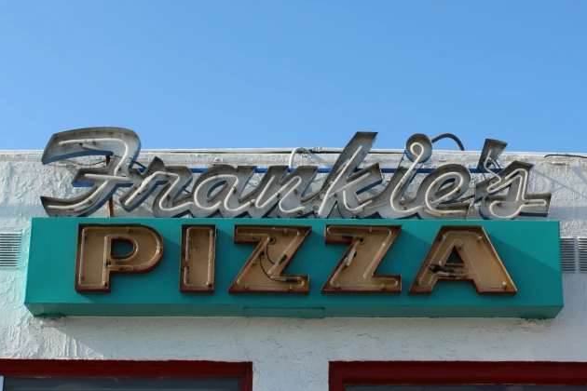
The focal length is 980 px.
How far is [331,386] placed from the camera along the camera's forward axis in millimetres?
8664

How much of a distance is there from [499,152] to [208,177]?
2.76 meters

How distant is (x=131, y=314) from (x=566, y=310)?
12.9ft

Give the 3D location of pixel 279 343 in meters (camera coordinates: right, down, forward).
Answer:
(-0.12, 1.32, 8.74)

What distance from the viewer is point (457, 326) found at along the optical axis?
29.0 feet

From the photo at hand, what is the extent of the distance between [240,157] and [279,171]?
655 millimetres

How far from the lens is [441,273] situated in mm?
8544

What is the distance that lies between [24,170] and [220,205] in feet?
6.34

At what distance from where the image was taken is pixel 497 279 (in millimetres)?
8546

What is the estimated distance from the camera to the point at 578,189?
9395mm

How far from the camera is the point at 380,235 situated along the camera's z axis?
8675 mm

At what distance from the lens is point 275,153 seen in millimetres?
9609

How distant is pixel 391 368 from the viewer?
28.7 feet

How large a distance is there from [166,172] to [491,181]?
301 cm

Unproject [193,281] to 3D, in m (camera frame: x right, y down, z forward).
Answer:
(-0.87, 0.75, 8.49)

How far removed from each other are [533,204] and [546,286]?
85 centimetres

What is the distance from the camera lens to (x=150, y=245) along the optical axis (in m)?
8.63

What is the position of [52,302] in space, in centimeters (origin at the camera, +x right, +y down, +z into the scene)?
(-207, 91, 840)
